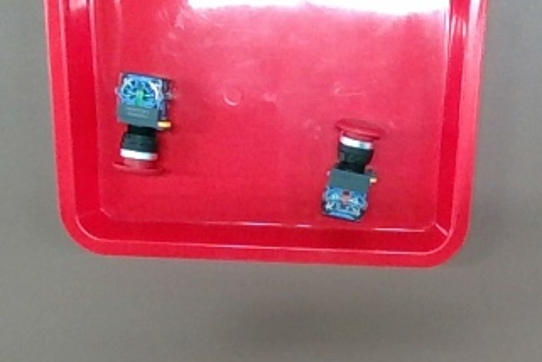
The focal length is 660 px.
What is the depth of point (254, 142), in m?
0.54
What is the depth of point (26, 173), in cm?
54.8
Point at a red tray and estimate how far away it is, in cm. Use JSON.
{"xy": [289, 26], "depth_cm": 52.2}
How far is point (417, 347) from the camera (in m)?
0.59
